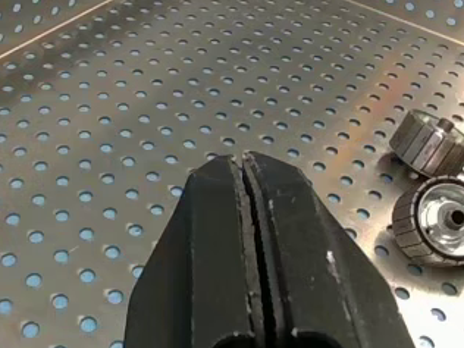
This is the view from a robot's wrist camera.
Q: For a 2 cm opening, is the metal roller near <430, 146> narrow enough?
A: no
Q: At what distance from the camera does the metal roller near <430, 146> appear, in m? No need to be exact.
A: 0.28
